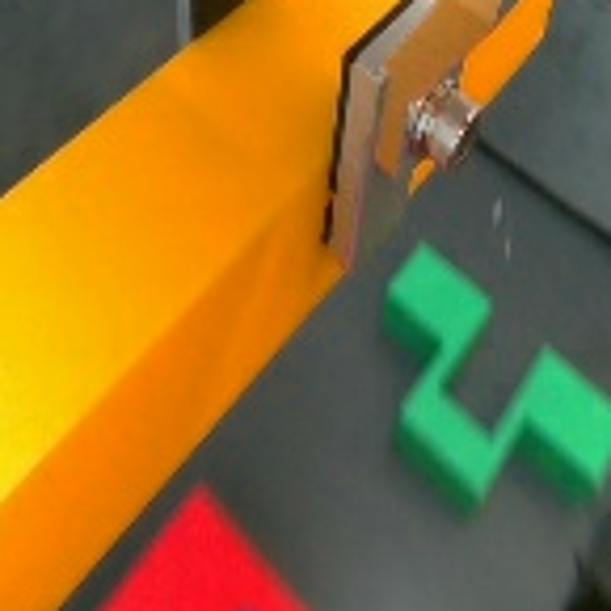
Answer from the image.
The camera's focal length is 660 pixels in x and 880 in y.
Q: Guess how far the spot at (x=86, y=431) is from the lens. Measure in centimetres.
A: 11
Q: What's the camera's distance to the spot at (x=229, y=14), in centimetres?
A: 16
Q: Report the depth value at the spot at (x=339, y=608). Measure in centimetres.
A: 40
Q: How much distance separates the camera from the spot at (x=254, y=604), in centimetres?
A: 34
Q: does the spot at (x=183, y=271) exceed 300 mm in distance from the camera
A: no
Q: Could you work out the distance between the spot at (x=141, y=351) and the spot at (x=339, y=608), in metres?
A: 0.32
